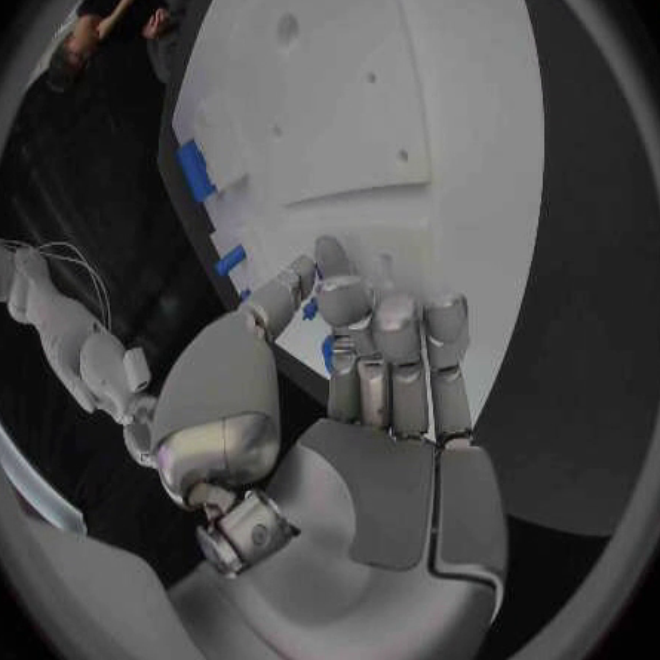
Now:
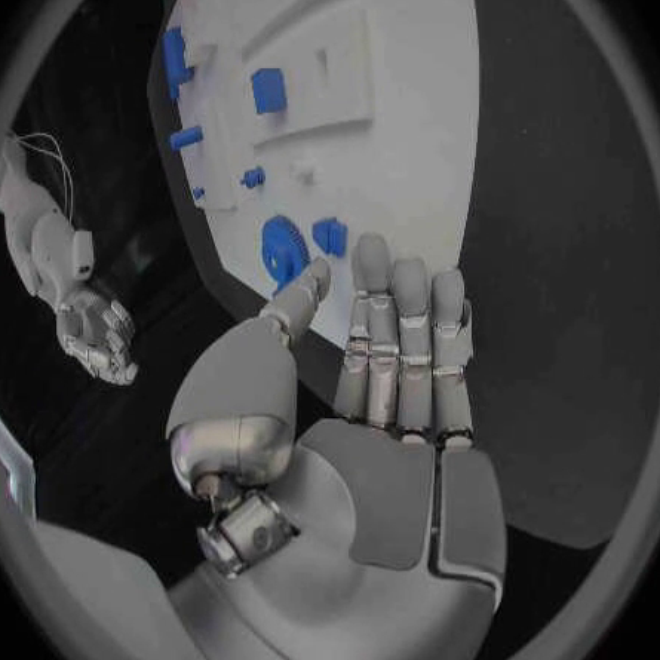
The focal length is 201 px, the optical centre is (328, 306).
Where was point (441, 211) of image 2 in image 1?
[479, 371]
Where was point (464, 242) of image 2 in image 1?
[494, 381]
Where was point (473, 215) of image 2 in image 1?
[502, 368]
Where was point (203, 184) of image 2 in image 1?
[249, 287]
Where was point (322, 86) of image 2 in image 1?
[387, 281]
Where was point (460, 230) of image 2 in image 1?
[492, 381]
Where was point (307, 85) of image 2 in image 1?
[371, 273]
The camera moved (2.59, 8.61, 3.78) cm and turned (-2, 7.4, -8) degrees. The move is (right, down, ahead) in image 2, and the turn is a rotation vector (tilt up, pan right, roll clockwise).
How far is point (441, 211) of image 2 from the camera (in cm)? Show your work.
Same point in image 1: (479, 371)
Lens distortion: too large to triangulate
Estimated depth ≈ 9.1 cm
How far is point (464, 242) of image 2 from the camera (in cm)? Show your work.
Same point in image 1: (494, 381)
Lens distortion: too large to triangulate
Estimated depth ≈ 9.5 cm
